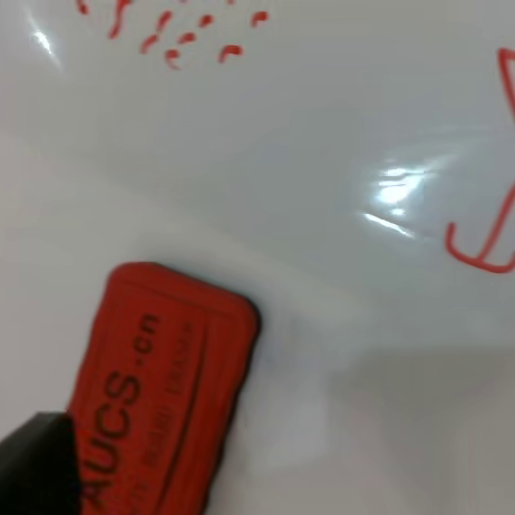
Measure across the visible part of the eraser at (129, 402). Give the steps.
Real size ≈ 6.1 cm
Endpoints: (75, 386), (226, 432)
Size in pixels = √((226 - 75)² + (432 - 386)²) = 158 px
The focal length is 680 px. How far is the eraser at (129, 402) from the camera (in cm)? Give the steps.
Depth = focal length × real size / size in pixels = 680 × 6.1 / 158 = 26.3 cm
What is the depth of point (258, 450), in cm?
27.3
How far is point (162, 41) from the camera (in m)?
0.277
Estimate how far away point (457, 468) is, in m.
0.262
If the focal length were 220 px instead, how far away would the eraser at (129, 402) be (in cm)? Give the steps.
Depth = focal length × real size / size in pixels = 220 × 6.1 / 158 = 8.5 cm
